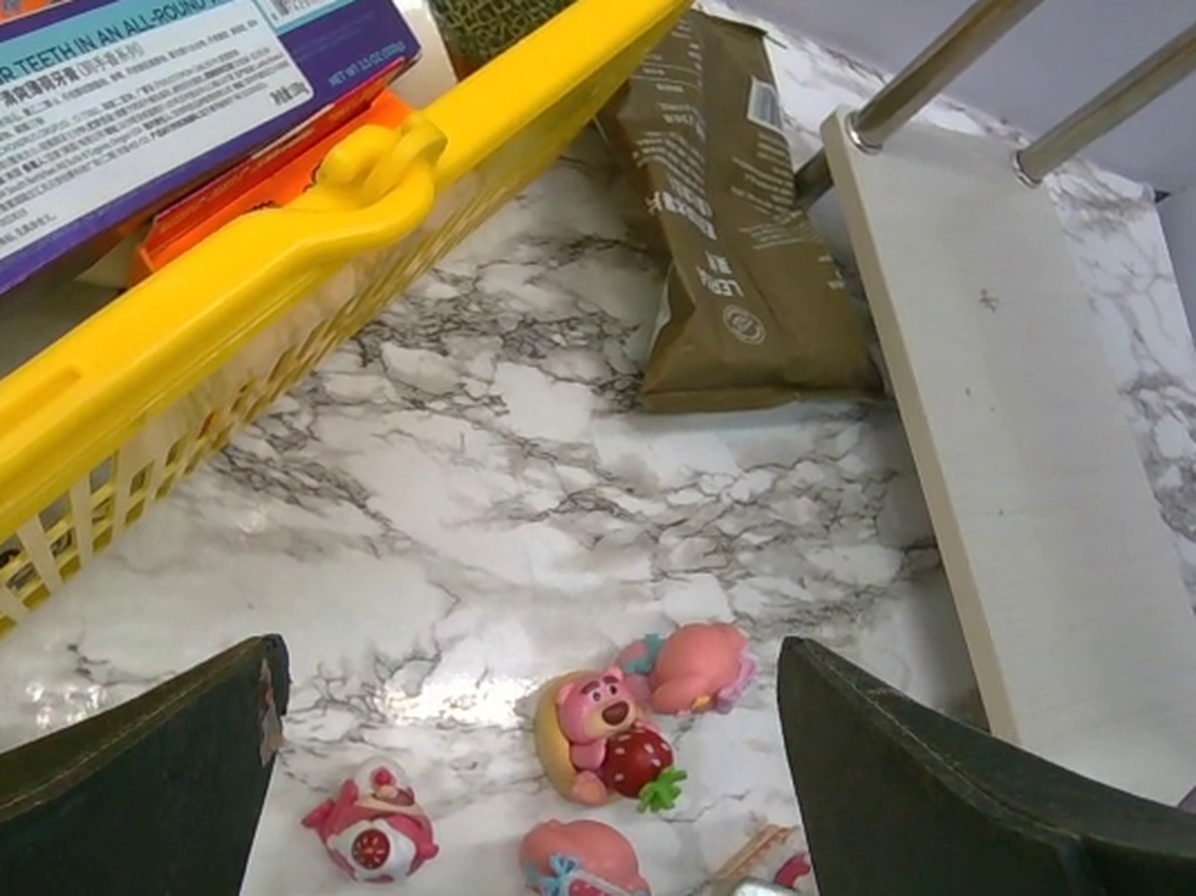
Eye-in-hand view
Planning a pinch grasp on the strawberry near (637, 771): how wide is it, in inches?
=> Approximately 1 inch.
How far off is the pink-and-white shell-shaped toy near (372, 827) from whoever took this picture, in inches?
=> Around 12 inches.
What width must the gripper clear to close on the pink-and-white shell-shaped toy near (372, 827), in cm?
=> It measures about 4 centimetres.
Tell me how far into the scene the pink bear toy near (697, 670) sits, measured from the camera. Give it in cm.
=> Estimated at 39 centimetres.
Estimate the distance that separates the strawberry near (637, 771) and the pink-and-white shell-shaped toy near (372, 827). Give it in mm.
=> I get 115 millimetres.
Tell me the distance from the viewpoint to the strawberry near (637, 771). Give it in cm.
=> Maybe 37 centimetres.
